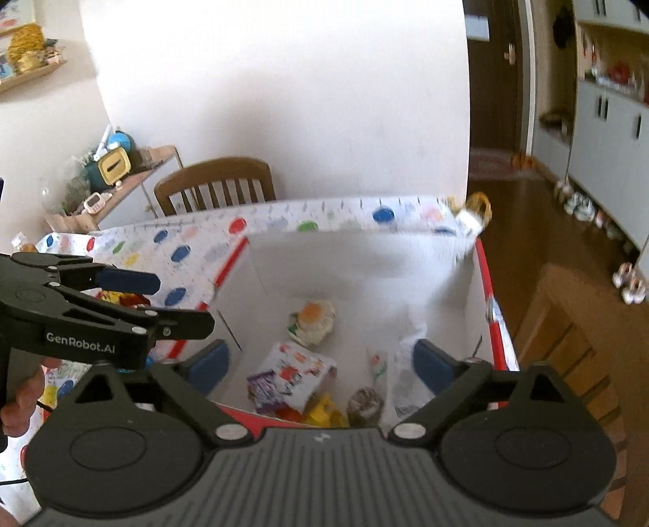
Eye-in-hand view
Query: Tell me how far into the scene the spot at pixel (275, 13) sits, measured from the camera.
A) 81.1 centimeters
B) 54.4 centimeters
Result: A)
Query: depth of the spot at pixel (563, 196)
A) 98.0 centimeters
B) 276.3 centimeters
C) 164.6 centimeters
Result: C)
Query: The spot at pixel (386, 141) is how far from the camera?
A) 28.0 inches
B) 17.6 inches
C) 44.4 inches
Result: C)
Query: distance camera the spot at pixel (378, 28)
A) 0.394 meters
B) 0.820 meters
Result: B)
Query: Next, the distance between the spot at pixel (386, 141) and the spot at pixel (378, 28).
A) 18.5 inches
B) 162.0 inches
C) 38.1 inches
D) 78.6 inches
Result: A)
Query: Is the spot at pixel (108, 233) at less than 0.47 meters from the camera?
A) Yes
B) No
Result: B)
